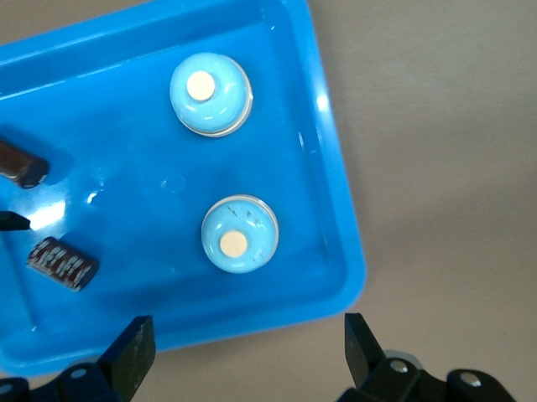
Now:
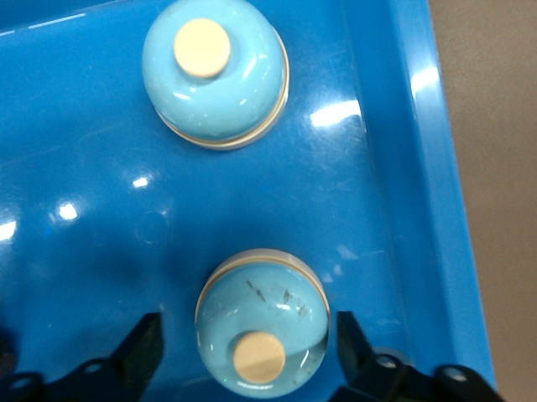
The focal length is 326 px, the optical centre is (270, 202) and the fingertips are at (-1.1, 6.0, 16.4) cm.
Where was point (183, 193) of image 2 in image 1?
[193, 162]
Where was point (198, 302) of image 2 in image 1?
[203, 223]
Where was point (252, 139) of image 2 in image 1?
[230, 131]
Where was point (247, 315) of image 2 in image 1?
[227, 223]
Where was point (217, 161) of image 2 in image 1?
[212, 143]
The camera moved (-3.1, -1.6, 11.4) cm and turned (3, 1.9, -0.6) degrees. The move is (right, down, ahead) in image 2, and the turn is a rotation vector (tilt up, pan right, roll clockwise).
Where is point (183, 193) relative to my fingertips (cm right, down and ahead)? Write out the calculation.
In image 1: (193, 162)
Lens distortion: small
Corrected for the turn = (193, 162) rotated by (-3, -1.9, 0.6) degrees = (182, 178)
Shift in y = 178 − 193 = -15 px
Pixels from centre = 178 − 202 = -24 px
Depth = (focal length × move down − pixels from centre × move ahead) / shift = (326 × (-1.6) − (-24) × 11.4) / (-15) = (-521.6 − (-273.6)) / (-15) = -248 / (-15) = 16.5 cm
Right of the camera = (x − centre x) × depth / focal length = (183 − 270) × 16.5 / 326 = -4.4 cm
Down from the camera = (y − centre y) × depth / focal length = (193 − 202) × 16.5 / 326 = -0.5 cm
From the fingertips = (right, down, depth) − fingertips = (-4.4, -0.5, 16.5) − (-1.1, 6.0, 16.4) = (-3.3, -6.5, 0.1) cm
Between the fingers? no
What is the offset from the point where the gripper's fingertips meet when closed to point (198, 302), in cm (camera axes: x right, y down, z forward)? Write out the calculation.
In image 1: (203, 223)
Lens distortion: small
Corrected for the turn = (203, 223) rotated by (-3, -1.9, 0.6) degrees = (191, 240)
Shift in y = 240 − 302 = -62 px
Pixels from centre = 240 − 202 = 38 px
Depth = (focal length × move down − pixels from centre × move ahead) / shift = (326 × (-1.6) − 38 × 11.4) / (-62) = (-521.6 − 433.2) / (-62) = -954.8 / (-62) = 15.4 cm
Right of the camera = (x − centre x) × depth / focal length = (198 − 270) × 15.4 / 326 = -3.4 cm
Down from the camera = (y − centre y) × depth / focal length = (302 − 202) × 15.4 / 326 = 4.7 cm
From the fingertips = (right, down, depth) − fingertips = (-3.4, 4.7, 15.4) − (-1.1, 6.0, 16.4) = (-2.3, -1.3, -1.0) cm
Between the fingers? maybe
